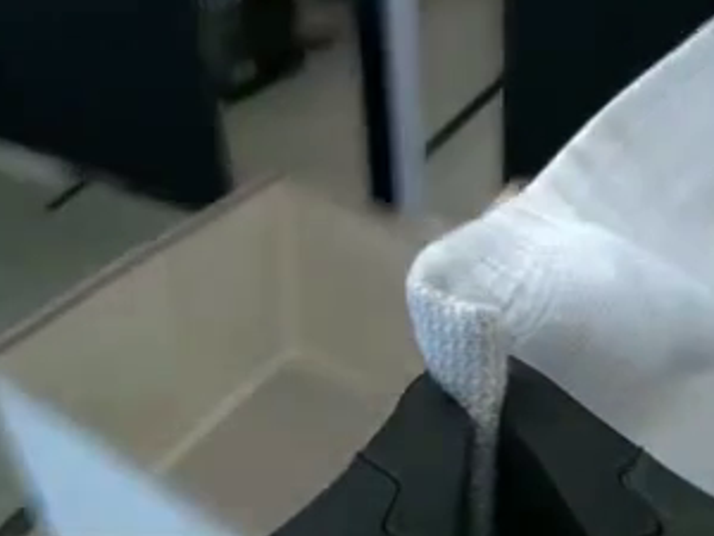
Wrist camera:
- Quick one: depth of point column 129, row 32?
- Approx. 2.284 m
- How far away does point column 113, row 320 sit from the point where this was shot?
- Approx. 0.591 m
- If I'm looking through this camera, how far away is point column 189, row 127?
- Approx. 2.407 m
- Relative to the camera, is point column 248, row 387 nearer than point column 420, row 422?
- Nope
- Is point column 515, row 465 at a shallower depth than point column 67, row 187?
- Yep
- Please determine how far apart point column 248, row 387 and point column 113, row 320 are.
- Approx. 0.186 m
